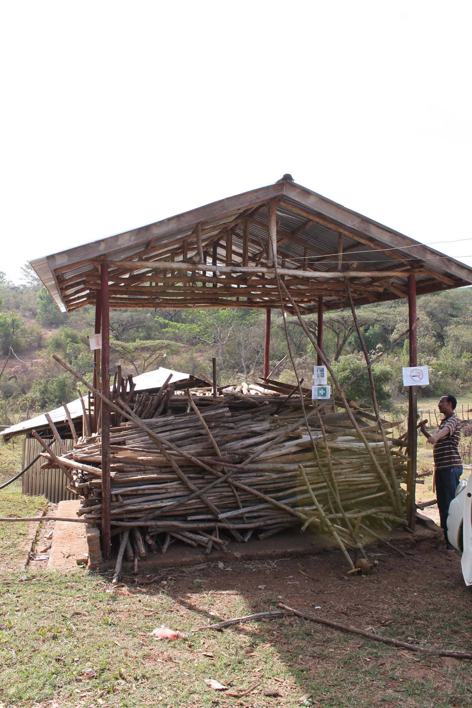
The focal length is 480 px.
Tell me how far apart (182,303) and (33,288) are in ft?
180

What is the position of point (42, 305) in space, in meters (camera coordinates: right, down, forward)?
(-18.28, -4.54, 44.94)

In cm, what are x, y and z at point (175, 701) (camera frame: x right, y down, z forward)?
(-39, 228, 312)

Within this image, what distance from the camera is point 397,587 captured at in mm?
5078

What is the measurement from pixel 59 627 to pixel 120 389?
4.72 metres

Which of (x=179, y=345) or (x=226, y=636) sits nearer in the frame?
(x=226, y=636)

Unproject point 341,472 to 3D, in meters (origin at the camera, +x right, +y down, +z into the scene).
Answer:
(1.44, 1.63, 6.54)

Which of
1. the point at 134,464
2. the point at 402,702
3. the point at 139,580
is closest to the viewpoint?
the point at 402,702

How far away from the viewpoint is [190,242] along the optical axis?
733 cm

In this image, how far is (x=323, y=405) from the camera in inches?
268

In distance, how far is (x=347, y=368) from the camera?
68.1ft

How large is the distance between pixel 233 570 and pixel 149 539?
1.07m

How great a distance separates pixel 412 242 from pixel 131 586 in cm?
544

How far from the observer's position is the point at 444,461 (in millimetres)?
6184

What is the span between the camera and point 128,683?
3.29 m

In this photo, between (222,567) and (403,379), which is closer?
(222,567)

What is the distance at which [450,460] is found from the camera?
6141mm

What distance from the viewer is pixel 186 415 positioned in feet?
23.7

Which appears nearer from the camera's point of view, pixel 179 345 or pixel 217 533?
pixel 217 533

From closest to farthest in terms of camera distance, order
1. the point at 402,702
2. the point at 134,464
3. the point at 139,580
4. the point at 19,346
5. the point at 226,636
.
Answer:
the point at 402,702
the point at 226,636
the point at 139,580
the point at 134,464
the point at 19,346

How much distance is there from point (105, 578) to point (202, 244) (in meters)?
4.96

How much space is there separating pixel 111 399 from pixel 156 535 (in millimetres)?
2204

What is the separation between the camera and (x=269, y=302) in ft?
33.3
